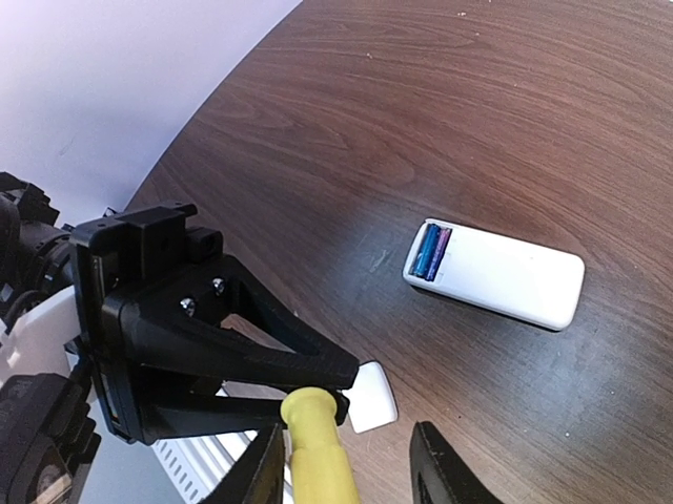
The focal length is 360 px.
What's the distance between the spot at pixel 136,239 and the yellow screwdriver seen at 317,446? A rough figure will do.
9 centimetres
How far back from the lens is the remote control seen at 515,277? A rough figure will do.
23 centimetres
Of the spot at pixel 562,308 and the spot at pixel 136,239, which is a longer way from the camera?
the spot at pixel 562,308
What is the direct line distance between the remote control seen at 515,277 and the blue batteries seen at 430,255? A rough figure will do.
7 centimetres
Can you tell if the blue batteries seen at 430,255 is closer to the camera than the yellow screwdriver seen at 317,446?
no
